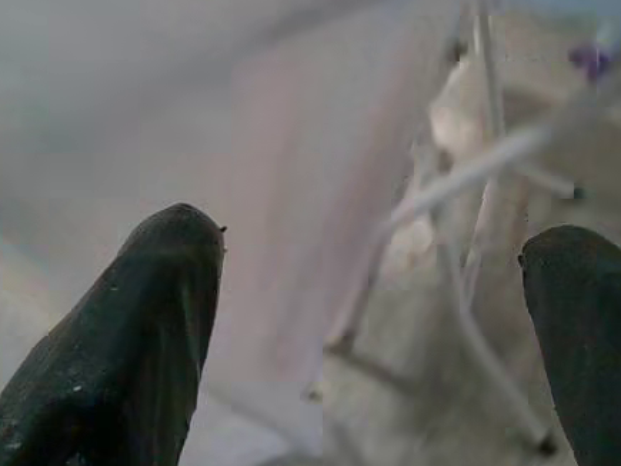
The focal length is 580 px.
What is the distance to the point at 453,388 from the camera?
866mm

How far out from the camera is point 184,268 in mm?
79

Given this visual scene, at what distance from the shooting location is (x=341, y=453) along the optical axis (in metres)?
0.810

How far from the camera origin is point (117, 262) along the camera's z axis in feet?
0.258

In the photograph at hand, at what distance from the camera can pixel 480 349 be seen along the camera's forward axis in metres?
0.873

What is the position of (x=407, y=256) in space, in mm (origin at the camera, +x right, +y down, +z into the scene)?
(162, 39, 972)

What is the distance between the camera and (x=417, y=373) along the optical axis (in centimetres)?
87.1

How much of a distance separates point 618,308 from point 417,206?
1.684ft

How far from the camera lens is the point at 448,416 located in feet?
2.777

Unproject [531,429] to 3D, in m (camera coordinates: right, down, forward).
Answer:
(0.312, 0.277, 0.821)

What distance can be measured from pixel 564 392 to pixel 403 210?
1.676 feet

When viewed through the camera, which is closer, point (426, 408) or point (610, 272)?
point (610, 272)

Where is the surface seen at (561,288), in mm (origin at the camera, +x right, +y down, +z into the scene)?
(37, 8, 86)

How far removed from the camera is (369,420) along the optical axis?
83.3 centimetres

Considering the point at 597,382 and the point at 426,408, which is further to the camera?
the point at 426,408

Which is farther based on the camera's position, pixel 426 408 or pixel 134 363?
pixel 426 408

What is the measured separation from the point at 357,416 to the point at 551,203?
544 mm

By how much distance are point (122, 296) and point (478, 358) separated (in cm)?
85.5

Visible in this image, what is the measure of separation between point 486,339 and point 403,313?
133 mm

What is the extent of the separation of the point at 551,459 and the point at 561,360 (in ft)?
2.826

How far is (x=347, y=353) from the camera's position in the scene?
0.876 metres
